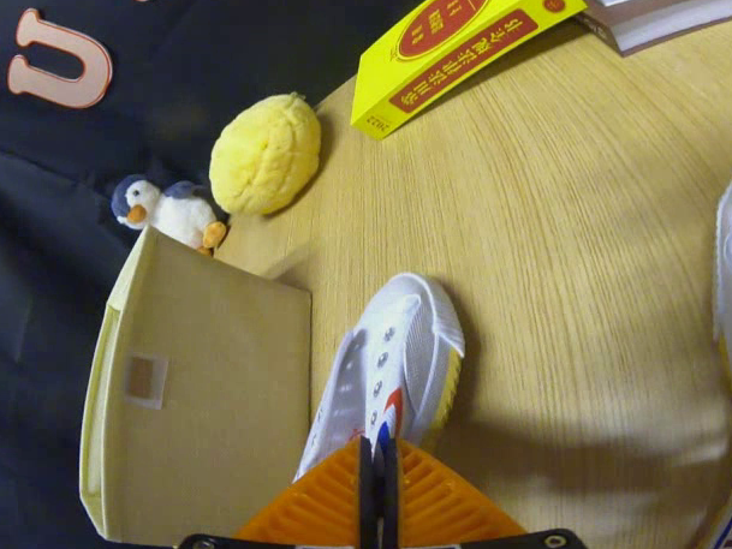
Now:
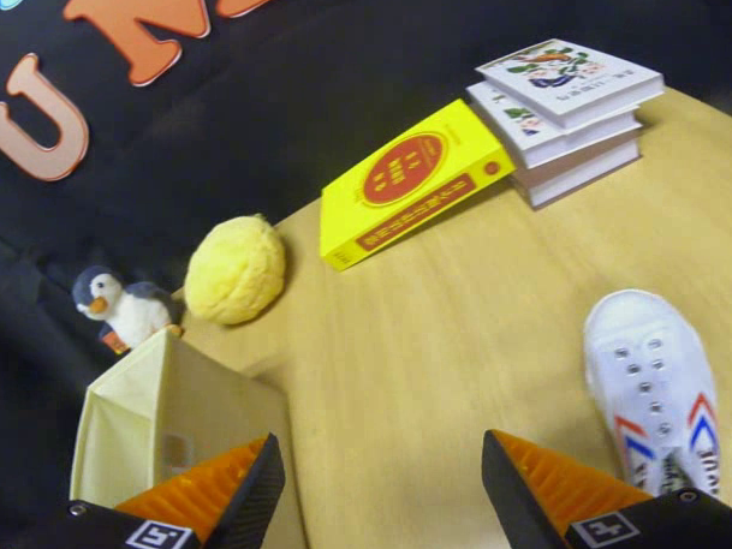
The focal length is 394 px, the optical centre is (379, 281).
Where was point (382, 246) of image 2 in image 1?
[426, 106]
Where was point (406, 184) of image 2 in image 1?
[446, 30]
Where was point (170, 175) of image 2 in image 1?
[202, 73]
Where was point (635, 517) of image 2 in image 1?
on the gripper
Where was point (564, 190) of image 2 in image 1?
[658, 35]
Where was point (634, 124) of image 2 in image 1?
out of view
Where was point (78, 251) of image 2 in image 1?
[137, 164]
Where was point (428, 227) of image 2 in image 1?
[482, 79]
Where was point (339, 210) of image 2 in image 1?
[374, 73]
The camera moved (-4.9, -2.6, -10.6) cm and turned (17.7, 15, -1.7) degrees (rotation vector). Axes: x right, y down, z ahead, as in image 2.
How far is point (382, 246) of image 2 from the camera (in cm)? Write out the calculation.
Same point in image 1: (426, 106)
Lens distortion: too large to triangulate
Depth by eye ≈ 49.8 cm
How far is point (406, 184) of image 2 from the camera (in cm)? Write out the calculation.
Same point in image 1: (446, 30)
Lens distortion: too large to triangulate
Depth by eye ≈ 45.7 cm
